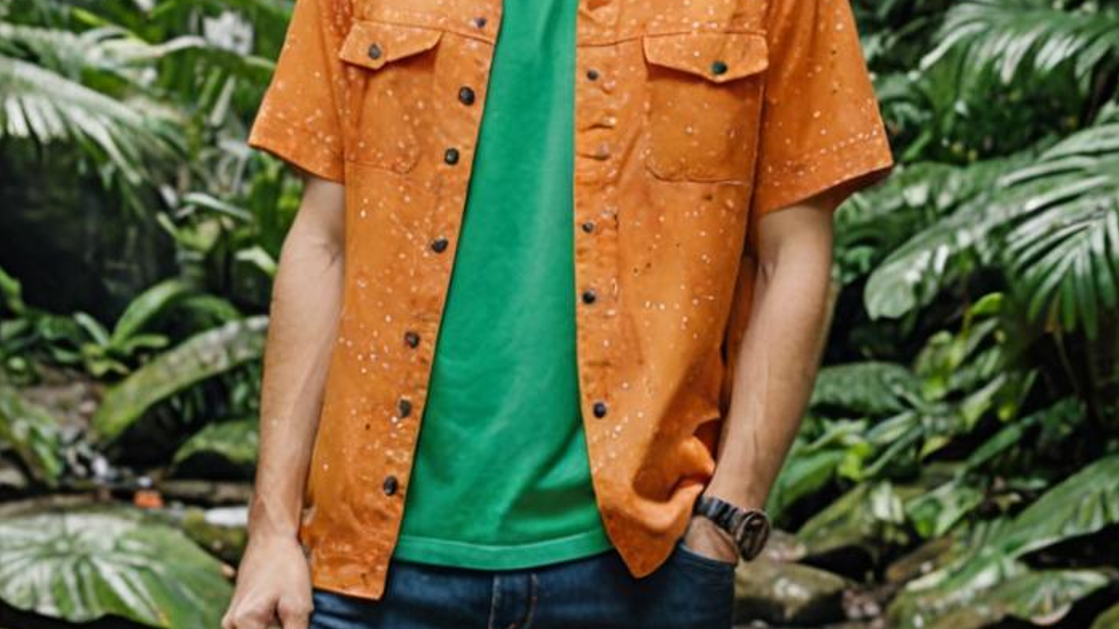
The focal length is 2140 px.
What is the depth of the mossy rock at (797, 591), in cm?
722.7
